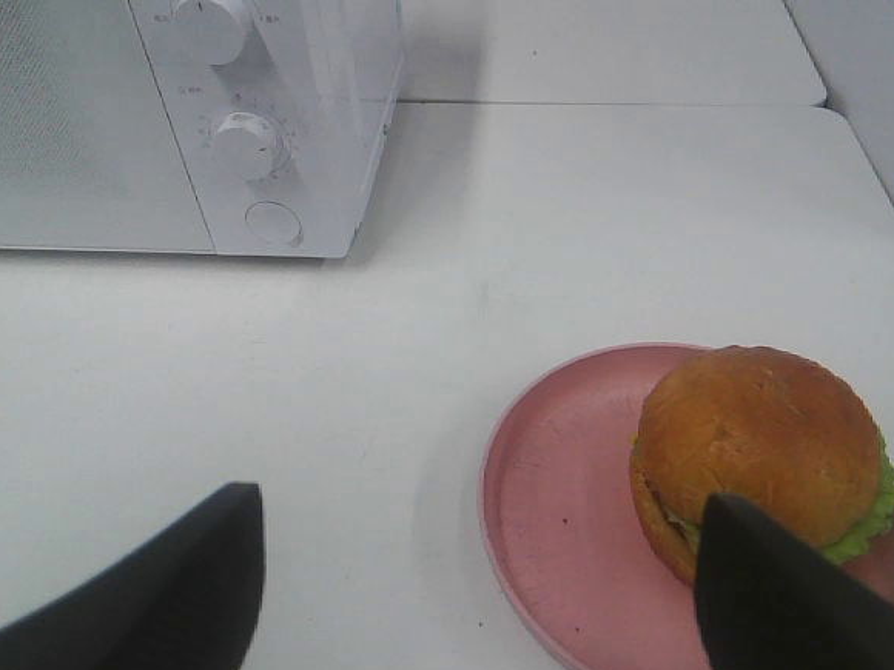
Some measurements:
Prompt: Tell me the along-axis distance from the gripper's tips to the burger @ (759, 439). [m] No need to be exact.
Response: 0.17 meters

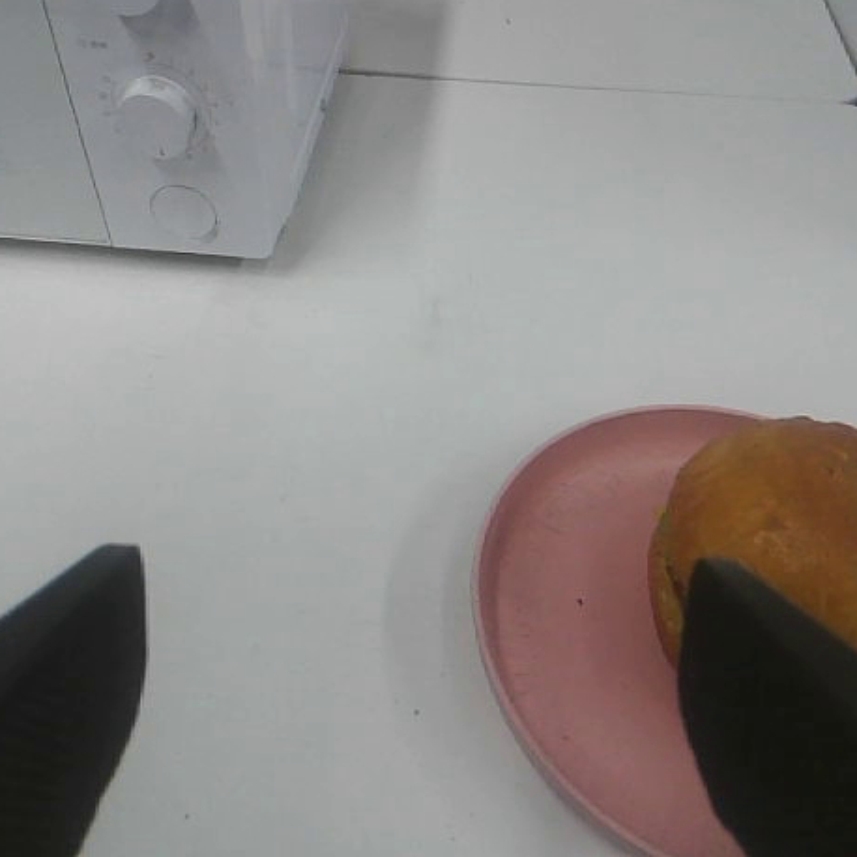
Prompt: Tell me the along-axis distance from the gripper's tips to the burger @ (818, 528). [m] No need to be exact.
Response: 0.16 meters

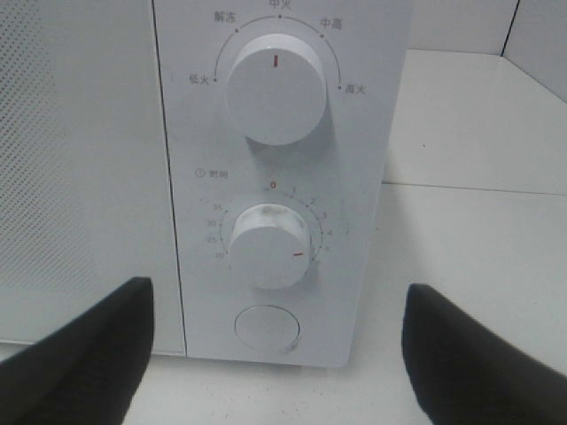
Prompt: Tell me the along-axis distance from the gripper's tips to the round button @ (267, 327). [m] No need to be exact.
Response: 0.10 meters

